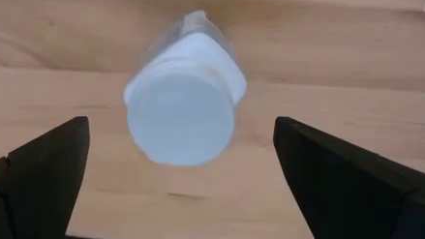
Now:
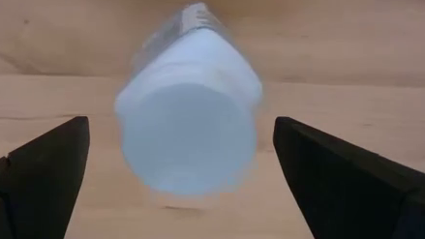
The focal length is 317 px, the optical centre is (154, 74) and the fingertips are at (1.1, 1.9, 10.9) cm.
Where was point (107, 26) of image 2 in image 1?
[121, 29]
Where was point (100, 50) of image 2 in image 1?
[114, 50]
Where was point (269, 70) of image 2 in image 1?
[261, 71]
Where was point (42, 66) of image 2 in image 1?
[63, 62]
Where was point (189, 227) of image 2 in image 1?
[190, 214]
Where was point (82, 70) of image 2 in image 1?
[99, 66]
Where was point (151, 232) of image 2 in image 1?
[156, 217]
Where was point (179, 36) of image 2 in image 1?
[178, 38]
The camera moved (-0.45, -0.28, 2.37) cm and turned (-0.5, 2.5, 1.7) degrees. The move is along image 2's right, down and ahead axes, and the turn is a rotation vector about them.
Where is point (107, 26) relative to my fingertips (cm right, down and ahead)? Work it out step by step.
Same point in image 1: (121, 29)
Lens distortion: small
With the camera's turn undone = (121, 29) rotated by (0.5, -2.5, -1.7) degrees = (106, 27)
Parallax in x = 106 - 107 = -1 px, too small to triangulate
Estimated depth ≈ 16.4 cm
Right of the camera = (x - centre x) · depth / focal length = (107 - 154) · 16.4 / 317 = -2.4 cm
Down from the camera = (y - centre y) · depth / focal length = (26 - 74) · 16.4 / 317 = -2.5 cm
Offset = (right, down, depth) - fingertips = (-2.4, -2.5, 16.4) - (1.1, 1.9, 10.9) = (-3.5, -4.4, 5.5) cm
If I closed now, would that point be between the fingertips? no
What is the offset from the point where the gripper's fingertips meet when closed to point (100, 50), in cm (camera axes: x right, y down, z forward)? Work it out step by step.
Same point in image 1: (114, 50)
Lens distortion: small
With the camera's turn undone = (114, 50) rotated by (0.5, -2.5, -1.7) degrees = (99, 48)
Parallax in y = 48 - 50 = -2 px, too small to triangulate
Estimated depth ≈ 16.9 cm
Right of the camera = (x - centre x) · depth / focal length = (100 - 154) · 16.9 / 317 = -2.9 cm
Down from the camera = (y - centre y) · depth / focal length = (50 - 74) · 16.9 / 317 = -1.3 cm
Offset = (right, down, depth) - fingertips = (-2.9, -1.3, 16.9) - (1.1, 1.9, 10.9) = (-4.0, -3.2, 6.0) cm
If I closed now, would that point be between the fingertips? no
